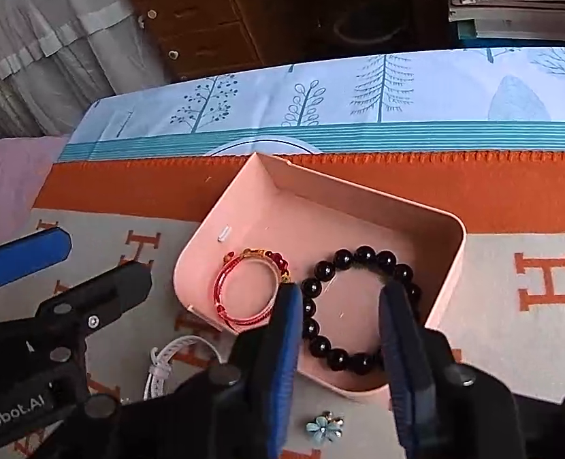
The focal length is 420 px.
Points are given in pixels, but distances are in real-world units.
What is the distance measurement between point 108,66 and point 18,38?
1.450 feet

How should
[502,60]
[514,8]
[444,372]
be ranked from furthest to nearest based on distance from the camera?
[514,8] → [502,60] → [444,372]

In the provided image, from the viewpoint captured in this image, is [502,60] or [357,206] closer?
[357,206]

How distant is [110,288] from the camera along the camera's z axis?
15.6 cm

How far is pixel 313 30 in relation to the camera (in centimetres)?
127.3

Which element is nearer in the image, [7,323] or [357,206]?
[7,323]

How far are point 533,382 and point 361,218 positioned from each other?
17.6 centimetres

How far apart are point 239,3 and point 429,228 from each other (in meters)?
1.048

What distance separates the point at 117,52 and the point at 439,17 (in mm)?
1023

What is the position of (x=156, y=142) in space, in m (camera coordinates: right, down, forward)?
(-0.151, -0.099, 0.468)

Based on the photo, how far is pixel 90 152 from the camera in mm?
510

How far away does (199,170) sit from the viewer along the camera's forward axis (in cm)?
41.2

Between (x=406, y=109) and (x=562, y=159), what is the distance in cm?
15.3

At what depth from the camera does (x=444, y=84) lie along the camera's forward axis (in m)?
0.369

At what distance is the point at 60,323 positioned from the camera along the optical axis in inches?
4.99

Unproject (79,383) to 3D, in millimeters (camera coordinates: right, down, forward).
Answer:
(-64, 48, 112)

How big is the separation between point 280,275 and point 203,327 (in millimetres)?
76

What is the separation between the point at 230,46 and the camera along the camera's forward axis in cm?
120.6

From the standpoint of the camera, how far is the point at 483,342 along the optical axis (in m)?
0.240

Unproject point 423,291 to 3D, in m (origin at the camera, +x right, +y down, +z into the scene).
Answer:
(0.093, 0.043, 0.266)

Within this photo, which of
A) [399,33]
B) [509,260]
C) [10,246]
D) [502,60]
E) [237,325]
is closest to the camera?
[10,246]

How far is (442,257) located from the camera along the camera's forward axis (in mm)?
271

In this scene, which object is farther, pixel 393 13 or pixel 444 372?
pixel 393 13
